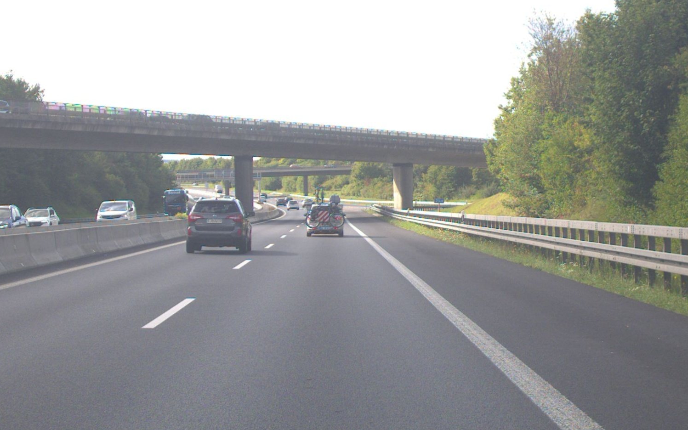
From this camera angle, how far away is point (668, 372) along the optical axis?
1466 centimetres

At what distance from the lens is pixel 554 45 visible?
73.1 meters

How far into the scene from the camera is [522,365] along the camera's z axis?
15.1 meters

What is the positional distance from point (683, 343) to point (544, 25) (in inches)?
2143

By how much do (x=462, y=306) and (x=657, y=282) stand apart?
7543mm

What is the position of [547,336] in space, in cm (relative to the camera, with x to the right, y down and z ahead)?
(238, 142, 1838)

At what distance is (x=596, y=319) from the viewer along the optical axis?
2110cm

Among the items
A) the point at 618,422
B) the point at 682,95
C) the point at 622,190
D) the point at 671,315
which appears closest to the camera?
the point at 618,422

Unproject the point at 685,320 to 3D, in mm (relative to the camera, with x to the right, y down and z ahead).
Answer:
(4538, 1398, 20939)

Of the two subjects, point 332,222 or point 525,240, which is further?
point 332,222

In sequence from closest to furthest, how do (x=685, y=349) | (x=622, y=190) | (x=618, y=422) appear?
1. (x=618, y=422)
2. (x=685, y=349)
3. (x=622, y=190)

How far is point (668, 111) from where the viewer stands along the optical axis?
1744 inches

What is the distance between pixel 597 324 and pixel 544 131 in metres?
52.1

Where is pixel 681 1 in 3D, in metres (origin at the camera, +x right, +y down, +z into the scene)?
(9.73, -6.11, 45.43)

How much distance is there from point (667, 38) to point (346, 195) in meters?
31.4

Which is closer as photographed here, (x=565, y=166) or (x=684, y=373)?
(x=684, y=373)

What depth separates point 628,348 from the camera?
55.8 ft

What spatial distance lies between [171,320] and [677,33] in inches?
1081

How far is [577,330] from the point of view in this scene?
19.2 metres

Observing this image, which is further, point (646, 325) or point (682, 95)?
point (682, 95)

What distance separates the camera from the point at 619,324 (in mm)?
20152

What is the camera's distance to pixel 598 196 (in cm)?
6231

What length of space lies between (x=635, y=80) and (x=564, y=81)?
27.2m
